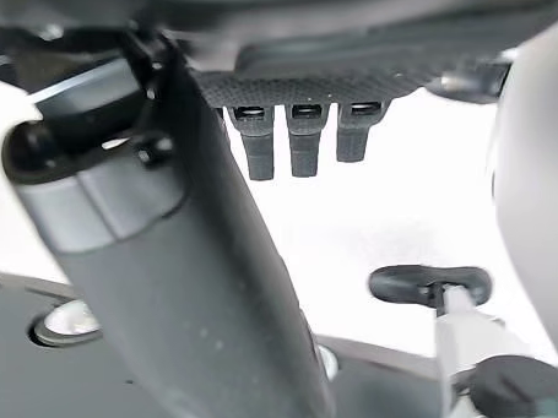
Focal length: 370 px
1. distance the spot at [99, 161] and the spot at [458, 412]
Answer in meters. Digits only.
0.40
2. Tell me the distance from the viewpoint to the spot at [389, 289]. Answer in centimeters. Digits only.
56
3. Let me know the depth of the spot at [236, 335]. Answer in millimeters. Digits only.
68
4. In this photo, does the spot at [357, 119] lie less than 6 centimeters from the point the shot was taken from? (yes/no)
no
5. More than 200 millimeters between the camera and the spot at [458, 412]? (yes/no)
yes
